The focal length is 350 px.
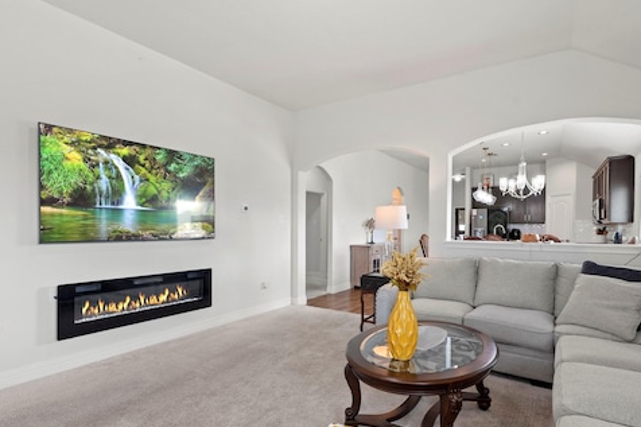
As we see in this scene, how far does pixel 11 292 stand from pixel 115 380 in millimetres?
1041

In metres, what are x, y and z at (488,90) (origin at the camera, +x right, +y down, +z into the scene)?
(1.88, -1.36, 3.98)

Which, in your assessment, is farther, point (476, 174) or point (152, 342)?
point (476, 174)

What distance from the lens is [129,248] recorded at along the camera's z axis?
348cm

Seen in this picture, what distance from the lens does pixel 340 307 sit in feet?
17.5

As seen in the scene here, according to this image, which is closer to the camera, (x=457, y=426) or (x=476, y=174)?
(x=457, y=426)

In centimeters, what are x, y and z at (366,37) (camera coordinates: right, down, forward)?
(44, -166, 340)

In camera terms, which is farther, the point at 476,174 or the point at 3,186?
the point at 476,174

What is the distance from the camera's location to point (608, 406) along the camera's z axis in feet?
4.89

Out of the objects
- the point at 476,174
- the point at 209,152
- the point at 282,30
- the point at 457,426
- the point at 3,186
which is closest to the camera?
the point at 457,426

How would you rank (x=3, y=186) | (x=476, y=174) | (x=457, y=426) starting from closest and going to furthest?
(x=457, y=426) → (x=3, y=186) → (x=476, y=174)

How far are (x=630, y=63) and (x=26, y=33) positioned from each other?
5.20 meters

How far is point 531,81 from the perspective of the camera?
3744mm

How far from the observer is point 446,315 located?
3007mm

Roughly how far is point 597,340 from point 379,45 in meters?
3.07

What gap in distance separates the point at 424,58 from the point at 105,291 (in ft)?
12.9

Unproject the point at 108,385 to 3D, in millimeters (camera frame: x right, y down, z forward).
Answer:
(-1631, 1331, 2672)

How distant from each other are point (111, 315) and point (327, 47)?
3.33 m

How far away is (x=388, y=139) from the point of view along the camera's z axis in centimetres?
465

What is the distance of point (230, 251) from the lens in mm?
4531

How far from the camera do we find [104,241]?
3241 mm

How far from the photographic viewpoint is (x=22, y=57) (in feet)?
9.40

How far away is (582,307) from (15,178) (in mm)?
4434
